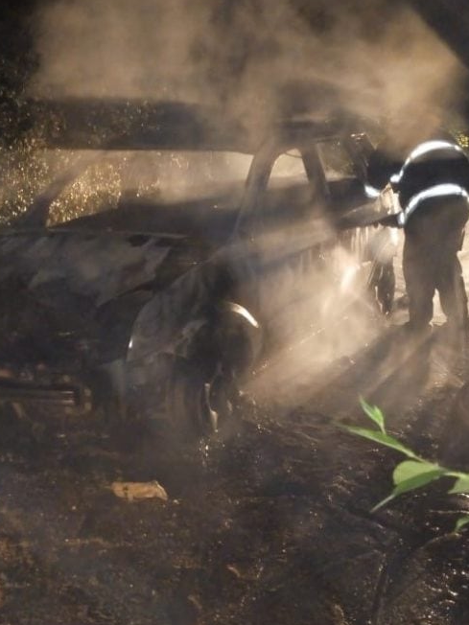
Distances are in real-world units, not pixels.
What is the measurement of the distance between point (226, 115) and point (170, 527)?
3386 mm

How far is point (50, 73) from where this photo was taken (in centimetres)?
690

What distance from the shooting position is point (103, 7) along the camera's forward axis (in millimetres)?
7159

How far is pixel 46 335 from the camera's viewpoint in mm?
3798

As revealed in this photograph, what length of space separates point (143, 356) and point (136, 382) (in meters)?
0.16

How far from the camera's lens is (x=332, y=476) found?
3883mm

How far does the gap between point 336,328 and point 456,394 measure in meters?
1.09

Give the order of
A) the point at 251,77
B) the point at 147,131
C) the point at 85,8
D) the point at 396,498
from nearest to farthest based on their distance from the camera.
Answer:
1. the point at 396,498
2. the point at 147,131
3. the point at 85,8
4. the point at 251,77

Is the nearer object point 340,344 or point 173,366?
point 173,366

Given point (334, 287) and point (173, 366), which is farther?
point (334, 287)

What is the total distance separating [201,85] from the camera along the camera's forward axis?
8718 millimetres

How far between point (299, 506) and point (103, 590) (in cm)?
105

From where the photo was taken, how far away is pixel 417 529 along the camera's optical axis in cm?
346

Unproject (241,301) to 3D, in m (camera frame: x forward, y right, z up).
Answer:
(4.19, 0.04, 0.06)

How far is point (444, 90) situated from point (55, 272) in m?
8.98

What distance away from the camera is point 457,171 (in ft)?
16.6

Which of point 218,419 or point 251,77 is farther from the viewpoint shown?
point 251,77

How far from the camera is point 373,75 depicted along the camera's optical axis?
388 inches

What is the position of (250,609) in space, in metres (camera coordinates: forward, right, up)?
(2.90, 0.06, -1.15)

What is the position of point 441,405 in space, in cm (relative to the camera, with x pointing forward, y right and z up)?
(477, 130, -59)

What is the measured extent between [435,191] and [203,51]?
15.0ft

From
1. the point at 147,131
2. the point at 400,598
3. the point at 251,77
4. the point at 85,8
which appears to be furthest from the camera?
the point at 251,77

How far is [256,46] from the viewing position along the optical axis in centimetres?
929
